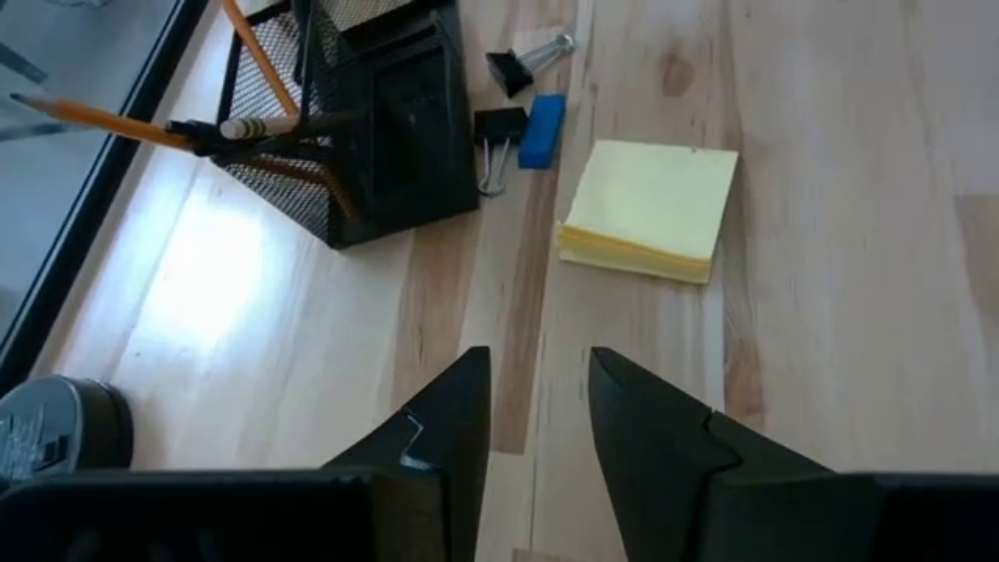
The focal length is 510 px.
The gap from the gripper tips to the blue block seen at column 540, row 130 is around 226 millimetres.
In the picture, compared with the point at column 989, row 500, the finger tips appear higher.
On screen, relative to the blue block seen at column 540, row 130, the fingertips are lower.
